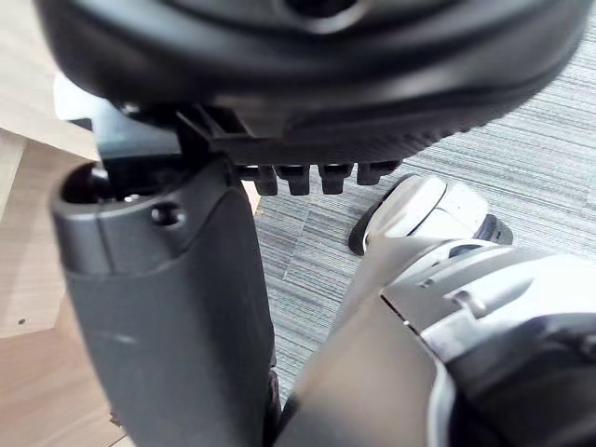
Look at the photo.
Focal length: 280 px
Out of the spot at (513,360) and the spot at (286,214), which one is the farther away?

The spot at (286,214) lies farther out.

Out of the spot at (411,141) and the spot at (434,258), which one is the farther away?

The spot at (434,258) lies farther out.

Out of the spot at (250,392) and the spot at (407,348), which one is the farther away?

The spot at (407,348) lies farther out.

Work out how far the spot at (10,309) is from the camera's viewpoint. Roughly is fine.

Somewhere near 551 millimetres.

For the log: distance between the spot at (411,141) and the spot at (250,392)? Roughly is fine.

Approximately 69 millimetres.

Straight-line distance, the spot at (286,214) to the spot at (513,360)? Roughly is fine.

Roughly 565 millimetres in a straight line.

